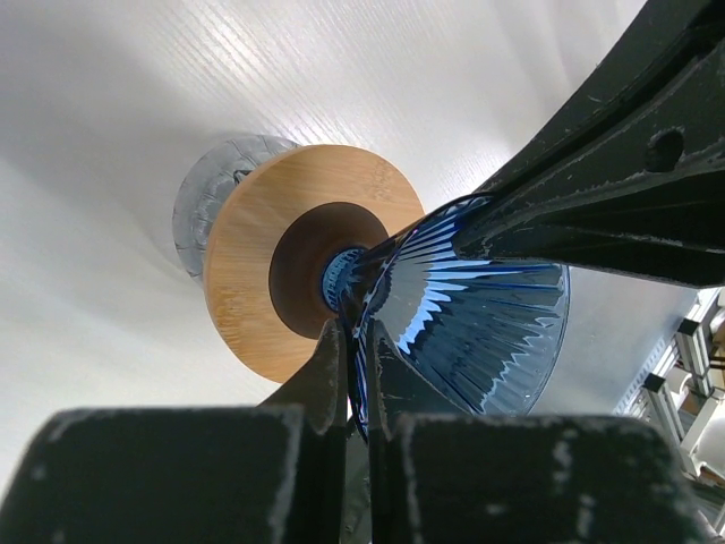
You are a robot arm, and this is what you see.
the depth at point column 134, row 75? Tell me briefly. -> 24.0 cm or so.
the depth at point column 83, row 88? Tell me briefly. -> 23.0 cm or so.
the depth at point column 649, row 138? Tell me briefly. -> 9.8 cm or so.
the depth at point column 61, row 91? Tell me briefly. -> 22.5 cm or so.
